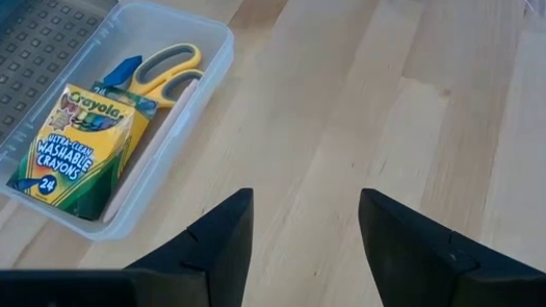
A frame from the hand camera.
| sideways move to the yellow-handled scissors at (154, 86) (millimeters) | left by 128 |
| side offset the green-and-yellow crayon box at (67, 174) (millimeters) | left by 177 |
